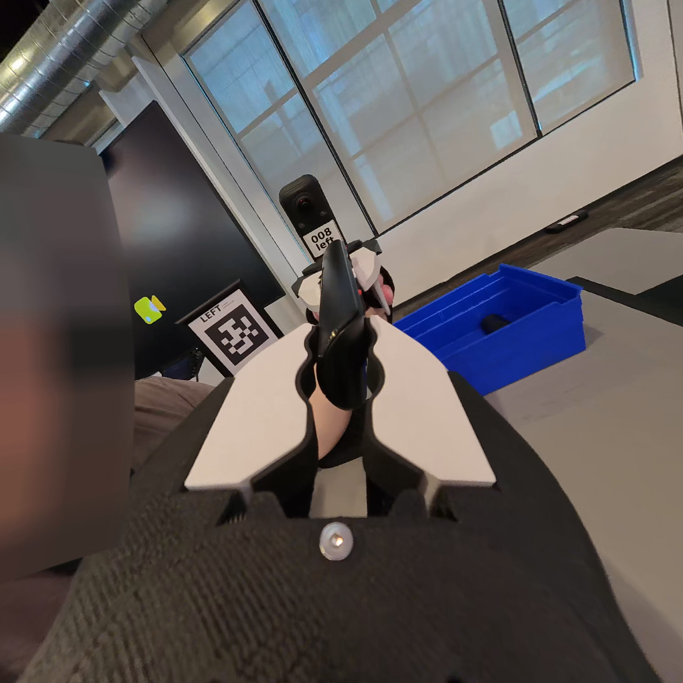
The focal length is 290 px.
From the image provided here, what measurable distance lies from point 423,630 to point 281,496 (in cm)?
4.1

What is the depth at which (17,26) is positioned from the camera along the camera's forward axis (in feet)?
6.56

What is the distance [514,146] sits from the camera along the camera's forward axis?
8.115 feet

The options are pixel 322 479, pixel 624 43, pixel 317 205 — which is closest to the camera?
pixel 317 205

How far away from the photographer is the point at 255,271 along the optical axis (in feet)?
4.83

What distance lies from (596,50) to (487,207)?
4.103ft

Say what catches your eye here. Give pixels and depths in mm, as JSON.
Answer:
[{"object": "silver screw", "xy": [335, 541], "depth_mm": 52}, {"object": "blue bin", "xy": [517, 325], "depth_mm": 386}]

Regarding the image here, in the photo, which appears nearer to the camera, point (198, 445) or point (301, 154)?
point (198, 445)

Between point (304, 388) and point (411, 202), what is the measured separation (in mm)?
2994

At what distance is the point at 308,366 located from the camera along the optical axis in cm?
10.3

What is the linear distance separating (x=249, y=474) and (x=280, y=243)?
3.01 metres

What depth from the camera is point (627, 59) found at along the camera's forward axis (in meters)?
2.20

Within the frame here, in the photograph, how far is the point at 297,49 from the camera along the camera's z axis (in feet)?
7.53

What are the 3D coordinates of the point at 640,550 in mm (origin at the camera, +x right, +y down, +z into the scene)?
(238, 166, 228)

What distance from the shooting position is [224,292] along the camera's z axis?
0.94m

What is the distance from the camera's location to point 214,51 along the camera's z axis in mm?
2327

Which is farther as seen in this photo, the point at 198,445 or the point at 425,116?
the point at 425,116

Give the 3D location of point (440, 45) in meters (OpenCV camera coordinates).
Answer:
(0.773, -2.317, 2.244)
